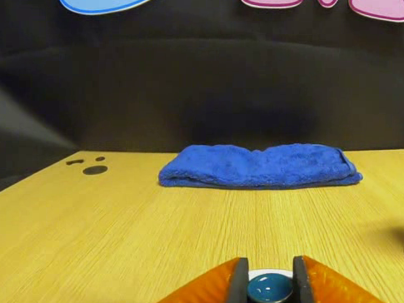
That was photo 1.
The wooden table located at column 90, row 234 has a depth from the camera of 30.4 centimetres.
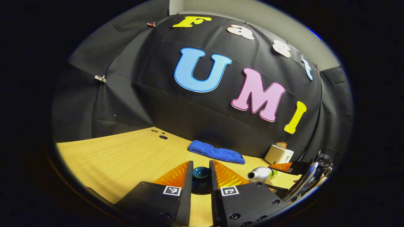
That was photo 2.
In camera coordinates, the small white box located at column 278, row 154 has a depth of 56.3 centimetres.
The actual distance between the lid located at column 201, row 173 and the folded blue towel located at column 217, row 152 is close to 50.4 centimetres.
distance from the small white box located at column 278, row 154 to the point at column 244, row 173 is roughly 39.5 centimetres
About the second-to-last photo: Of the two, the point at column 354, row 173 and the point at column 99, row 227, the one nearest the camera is the point at column 99, row 227.
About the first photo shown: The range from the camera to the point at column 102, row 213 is 36.2 centimetres.
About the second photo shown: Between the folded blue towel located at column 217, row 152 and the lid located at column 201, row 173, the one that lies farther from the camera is the folded blue towel.
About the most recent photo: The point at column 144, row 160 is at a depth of 27.3 centimetres.
